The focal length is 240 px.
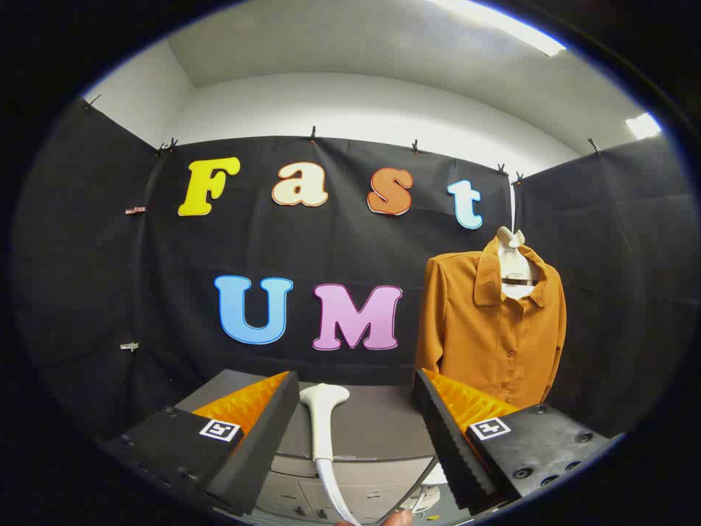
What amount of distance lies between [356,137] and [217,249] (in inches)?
34.89

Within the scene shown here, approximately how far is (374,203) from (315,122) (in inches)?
24.21

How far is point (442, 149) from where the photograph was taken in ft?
3.626

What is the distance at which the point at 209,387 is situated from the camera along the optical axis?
0.435 m

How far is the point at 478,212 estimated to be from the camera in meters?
1.077

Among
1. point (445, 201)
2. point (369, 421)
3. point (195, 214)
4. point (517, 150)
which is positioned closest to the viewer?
point (369, 421)

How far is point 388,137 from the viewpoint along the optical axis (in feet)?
3.515

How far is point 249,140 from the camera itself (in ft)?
3.142

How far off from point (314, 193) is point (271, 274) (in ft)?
1.393

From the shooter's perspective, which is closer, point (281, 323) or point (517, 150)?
point (281, 323)

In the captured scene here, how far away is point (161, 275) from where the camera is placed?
845 mm

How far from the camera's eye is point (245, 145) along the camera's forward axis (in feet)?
3.123

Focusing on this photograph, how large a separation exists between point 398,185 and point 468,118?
894 mm

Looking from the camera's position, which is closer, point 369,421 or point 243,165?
point 369,421

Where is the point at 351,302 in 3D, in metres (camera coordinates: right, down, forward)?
(0.004, 0.179, 0.947)

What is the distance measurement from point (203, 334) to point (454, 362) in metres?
0.976

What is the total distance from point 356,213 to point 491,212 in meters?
0.733

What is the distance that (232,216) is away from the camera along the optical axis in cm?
91.8

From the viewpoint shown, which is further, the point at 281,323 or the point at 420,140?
the point at 420,140

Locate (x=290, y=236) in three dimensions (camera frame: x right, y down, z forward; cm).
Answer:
(-24.3, -12.6, 95.1)

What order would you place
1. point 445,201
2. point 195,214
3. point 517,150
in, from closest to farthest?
point 195,214
point 445,201
point 517,150

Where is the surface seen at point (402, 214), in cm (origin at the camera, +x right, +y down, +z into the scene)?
(22.8, -24.7, 101.6)

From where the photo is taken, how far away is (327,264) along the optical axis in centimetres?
95.8
